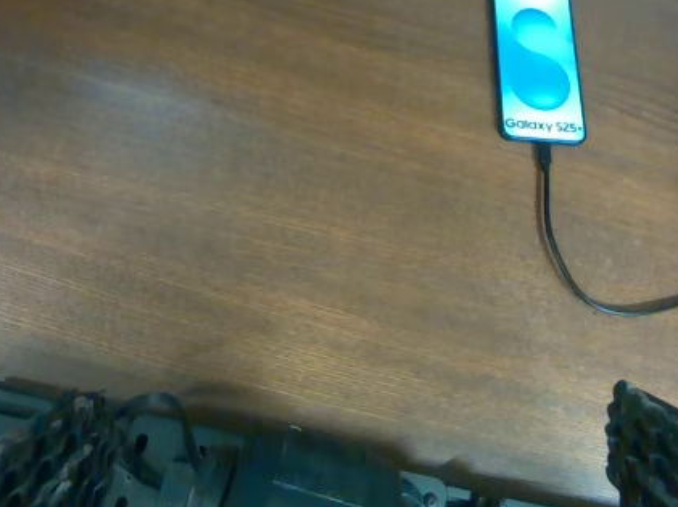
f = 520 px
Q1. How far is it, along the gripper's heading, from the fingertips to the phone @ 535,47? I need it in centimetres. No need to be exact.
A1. 41 centimetres

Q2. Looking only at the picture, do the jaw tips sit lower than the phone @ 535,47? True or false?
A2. True

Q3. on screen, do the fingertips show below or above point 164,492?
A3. Above

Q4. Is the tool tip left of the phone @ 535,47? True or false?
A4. True

